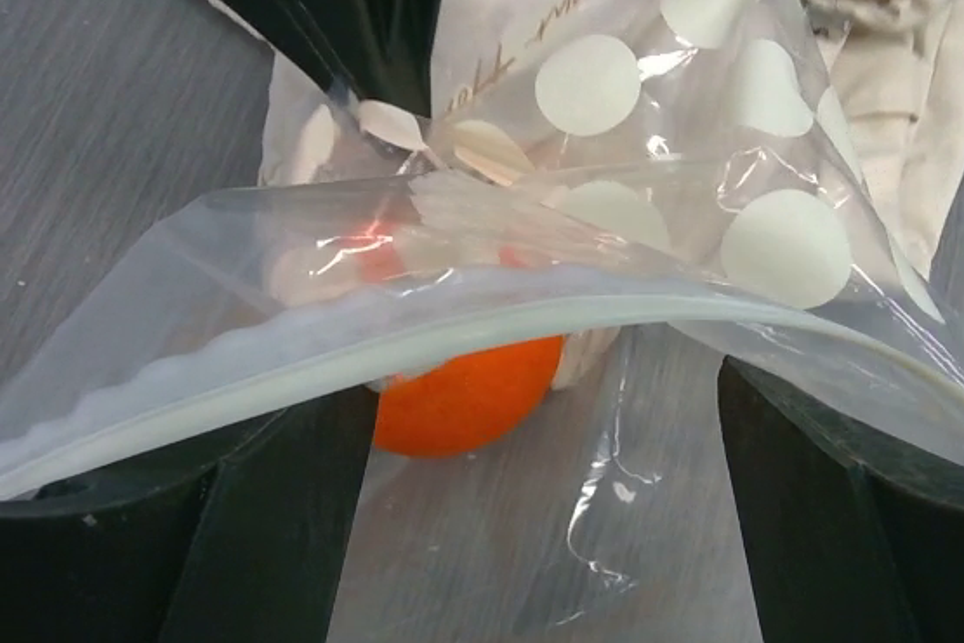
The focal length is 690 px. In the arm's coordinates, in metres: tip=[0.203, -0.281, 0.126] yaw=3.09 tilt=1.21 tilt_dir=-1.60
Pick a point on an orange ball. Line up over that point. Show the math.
Orange ball: at (448, 410)
Going straight down, the gripper lands at: (546, 365)
Offset right in the image: about -0.028 m
Offset up in the image: about -0.004 m
Image right, in the arm's axes = (cos(yaw), sin(yaw)) = (cos(3.09), sin(3.09)) = (-0.999, 0.052)
Image up, in the arm's axes = (-sin(yaw), cos(yaw)) = (-0.052, -0.999)
Move = offset right * image right + offset up * image up = -0.028 * (-0.999, 0.052) + (-0.004) * (-0.052, -0.999) = (0.028, 0.003) m
Goal = tip + move = (0.203, -0.281) + (0.028, 0.003) = (0.231, -0.278) m
Length of the move = sqrt(0.028^2 + 0.003^2) = 0.028 m
Lined up to begin with (within 0.02 m)? 0.028 >= 0.02, so no
